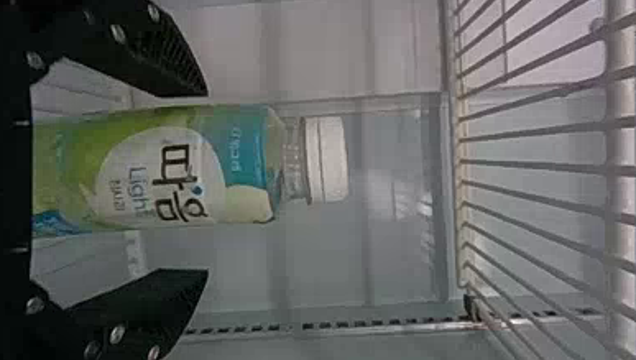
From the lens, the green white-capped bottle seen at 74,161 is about 6 inches away.
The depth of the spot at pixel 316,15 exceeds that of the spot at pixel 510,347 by 3 inches.
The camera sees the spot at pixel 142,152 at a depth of 6 inches.
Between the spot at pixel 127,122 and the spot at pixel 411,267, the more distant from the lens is the spot at pixel 411,267.
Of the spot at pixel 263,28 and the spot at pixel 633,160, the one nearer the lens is the spot at pixel 633,160.
